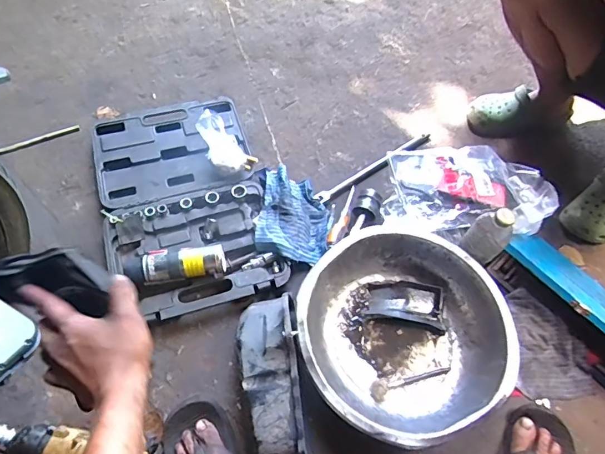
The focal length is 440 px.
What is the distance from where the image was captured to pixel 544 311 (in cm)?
84.1

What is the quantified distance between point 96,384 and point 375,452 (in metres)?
0.54

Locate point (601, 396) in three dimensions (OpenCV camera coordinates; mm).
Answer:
(546, 309, 822)

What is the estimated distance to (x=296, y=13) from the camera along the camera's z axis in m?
1.34

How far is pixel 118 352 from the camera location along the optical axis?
15.83 inches

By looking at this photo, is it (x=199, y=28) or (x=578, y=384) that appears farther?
(x=199, y=28)

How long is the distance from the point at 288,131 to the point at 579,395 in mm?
808

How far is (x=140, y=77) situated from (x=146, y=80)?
21mm

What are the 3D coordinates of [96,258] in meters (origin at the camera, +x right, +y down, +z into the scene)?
(-0.413, 0.063, 0.864)

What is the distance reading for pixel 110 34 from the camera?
1213 millimetres

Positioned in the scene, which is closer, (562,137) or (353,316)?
(353,316)

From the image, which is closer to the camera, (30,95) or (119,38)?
(30,95)

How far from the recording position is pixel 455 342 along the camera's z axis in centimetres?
82.9

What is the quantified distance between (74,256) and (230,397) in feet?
1.43

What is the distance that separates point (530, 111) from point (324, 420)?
34.15 inches

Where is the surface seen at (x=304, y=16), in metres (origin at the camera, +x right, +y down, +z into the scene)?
(0.005, -0.652, 1.332)

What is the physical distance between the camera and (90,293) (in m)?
0.44

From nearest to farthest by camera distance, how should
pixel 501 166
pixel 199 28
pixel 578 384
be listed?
1. pixel 578 384
2. pixel 501 166
3. pixel 199 28

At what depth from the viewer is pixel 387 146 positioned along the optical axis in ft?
3.55

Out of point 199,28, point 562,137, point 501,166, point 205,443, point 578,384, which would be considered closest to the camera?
point 205,443

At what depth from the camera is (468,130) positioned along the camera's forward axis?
1140 mm

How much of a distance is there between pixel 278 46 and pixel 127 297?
1.01m

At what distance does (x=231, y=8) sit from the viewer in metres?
1.31
